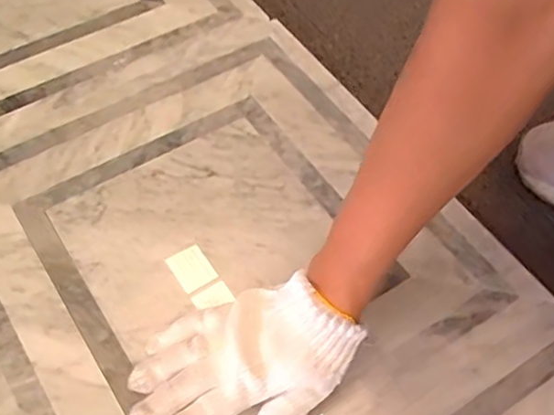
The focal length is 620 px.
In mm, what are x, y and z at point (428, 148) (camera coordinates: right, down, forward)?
(78, -30, 325)

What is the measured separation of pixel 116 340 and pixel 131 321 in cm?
1.8

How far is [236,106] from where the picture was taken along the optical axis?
599 mm

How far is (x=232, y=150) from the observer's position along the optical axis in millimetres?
569

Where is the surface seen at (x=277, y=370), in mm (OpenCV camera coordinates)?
(0, 109, 406)

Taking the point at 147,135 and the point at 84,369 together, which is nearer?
the point at 84,369

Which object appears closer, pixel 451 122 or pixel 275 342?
pixel 451 122

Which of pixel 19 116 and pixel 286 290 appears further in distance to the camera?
pixel 19 116

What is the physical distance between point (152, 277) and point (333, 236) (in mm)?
167

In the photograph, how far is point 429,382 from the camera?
1.449 ft

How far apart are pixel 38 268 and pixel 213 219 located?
14.7 centimetres

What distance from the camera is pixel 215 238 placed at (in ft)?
1.679

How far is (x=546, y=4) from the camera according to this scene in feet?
0.916

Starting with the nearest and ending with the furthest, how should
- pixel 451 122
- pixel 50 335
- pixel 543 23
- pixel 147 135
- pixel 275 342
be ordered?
pixel 543 23, pixel 451 122, pixel 275 342, pixel 50 335, pixel 147 135

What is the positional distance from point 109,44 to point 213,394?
39.5 cm

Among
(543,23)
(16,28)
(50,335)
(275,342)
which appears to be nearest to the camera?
(543,23)

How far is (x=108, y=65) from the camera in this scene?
627 millimetres

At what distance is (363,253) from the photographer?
1.229 ft

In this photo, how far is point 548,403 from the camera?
0.433m

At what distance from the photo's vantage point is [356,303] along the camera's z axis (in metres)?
0.397

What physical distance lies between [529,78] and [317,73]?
34.3 cm

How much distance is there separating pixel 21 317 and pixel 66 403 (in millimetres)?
83

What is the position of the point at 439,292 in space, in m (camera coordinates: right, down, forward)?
(0.127, 0.068, 0.485)
